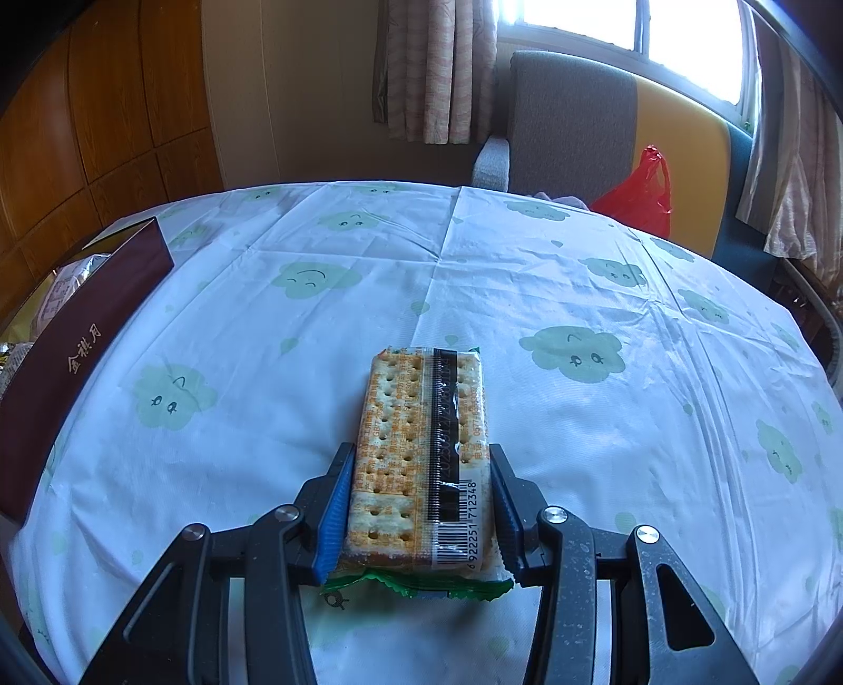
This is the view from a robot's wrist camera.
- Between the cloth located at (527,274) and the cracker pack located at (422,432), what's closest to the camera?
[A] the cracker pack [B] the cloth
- A
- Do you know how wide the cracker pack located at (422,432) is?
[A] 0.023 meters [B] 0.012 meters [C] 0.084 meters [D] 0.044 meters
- D
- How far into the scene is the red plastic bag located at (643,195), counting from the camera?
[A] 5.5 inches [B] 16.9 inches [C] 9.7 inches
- B
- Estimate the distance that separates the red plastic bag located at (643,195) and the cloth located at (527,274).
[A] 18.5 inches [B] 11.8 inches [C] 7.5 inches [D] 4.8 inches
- A
